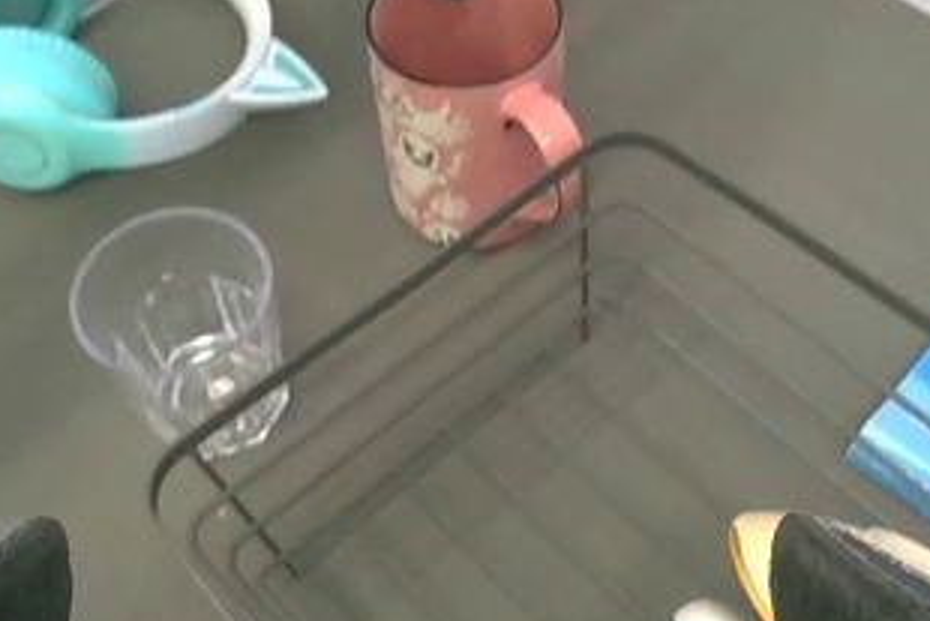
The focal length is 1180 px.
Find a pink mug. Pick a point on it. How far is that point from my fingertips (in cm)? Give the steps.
Where the fingertips would meet: pixel (420, 542), depth ≈ 14.9 cm
Pink mug: pixel (499, 64), depth ≈ 54.5 cm
Ahead = object depth − fingertip depth = 54.5 − 14.9 = 39.6 cm
Right of the fingertips ≈ 2.7 cm
Down from the fingertips ≈ -16.7 cm
Total distance = √(ahead² + right² + down²) = √(39.6² + 2.7² + (-16.7)²) = 43.1 cm
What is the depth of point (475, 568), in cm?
50.6
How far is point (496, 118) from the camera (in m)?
0.505
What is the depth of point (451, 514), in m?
0.519
